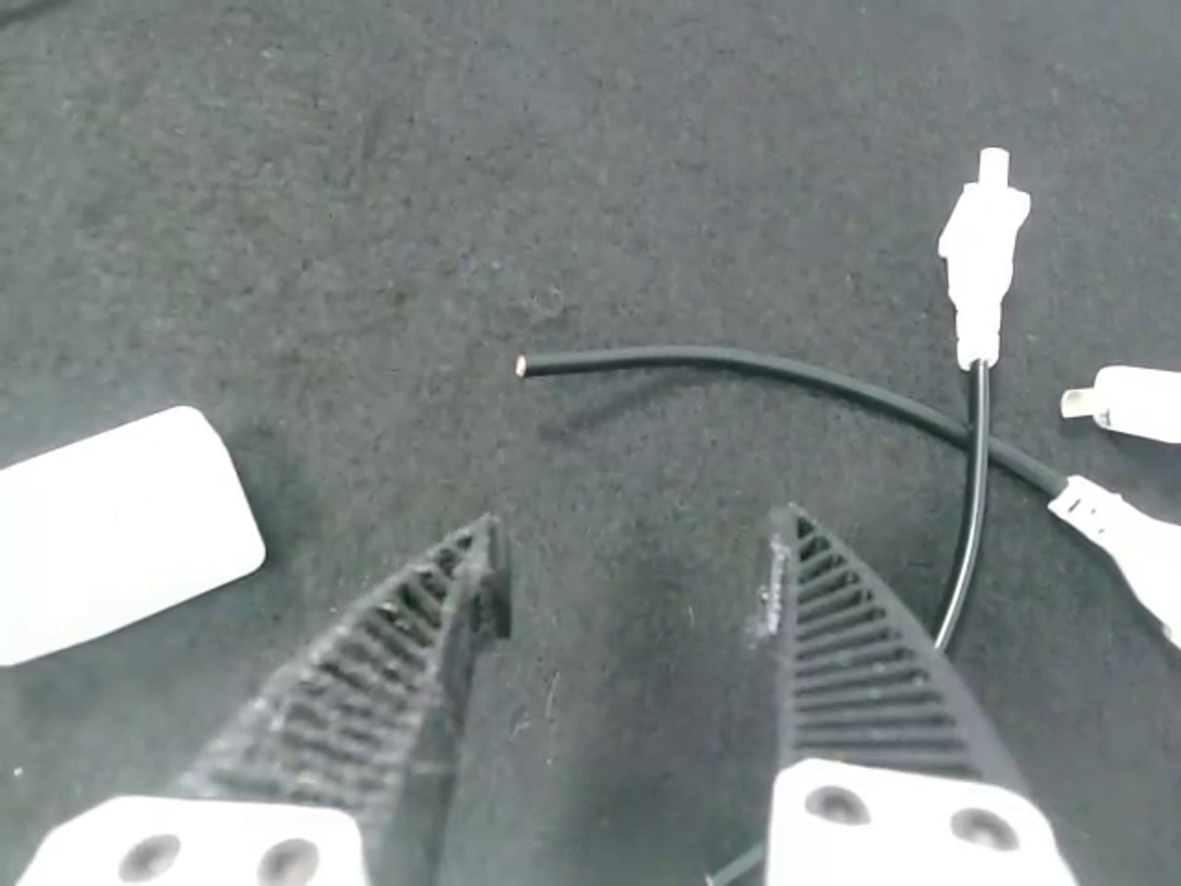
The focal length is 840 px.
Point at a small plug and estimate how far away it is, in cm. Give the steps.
Position in the image: (978, 240)
Edges: (957, 347), (1000, 150)
Apparent size = √((1000 − 957)² + (347 − 150)²) = 202 px
True size ≈ 4.8 cm
Depth = focal length × true size ÷ apparent size = 840 × 4.8 ÷ 202 = 20.0 cm
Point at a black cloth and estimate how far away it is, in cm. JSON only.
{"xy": [298, 220], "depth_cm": 19.4}
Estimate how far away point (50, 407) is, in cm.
17.2
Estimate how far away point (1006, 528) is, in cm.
18.8
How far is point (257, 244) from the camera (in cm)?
19.0
